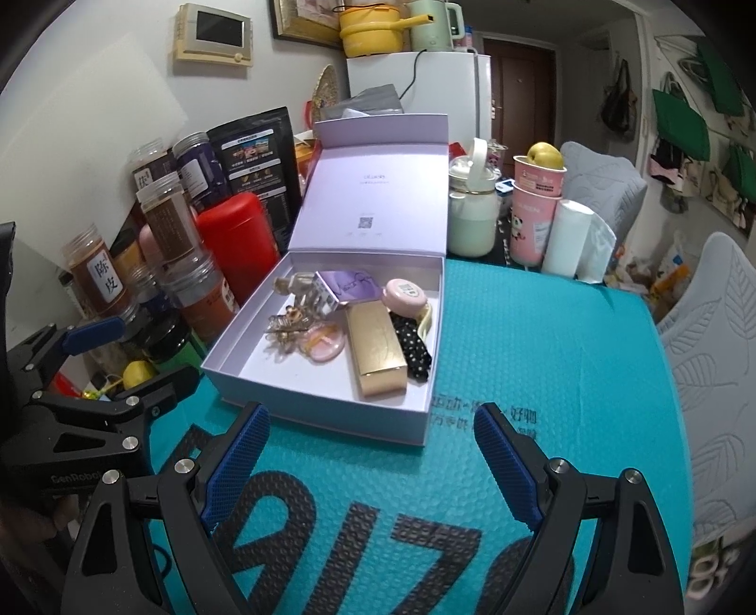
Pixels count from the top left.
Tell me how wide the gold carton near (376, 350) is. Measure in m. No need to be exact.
0.05 meters
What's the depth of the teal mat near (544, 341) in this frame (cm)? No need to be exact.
31 centimeters
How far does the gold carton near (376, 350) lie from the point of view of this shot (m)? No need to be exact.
0.27 meters
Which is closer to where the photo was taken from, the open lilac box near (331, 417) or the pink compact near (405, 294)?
the open lilac box
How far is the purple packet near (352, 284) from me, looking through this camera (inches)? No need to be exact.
14 inches
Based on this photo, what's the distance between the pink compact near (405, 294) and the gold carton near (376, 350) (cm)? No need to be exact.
8 centimeters
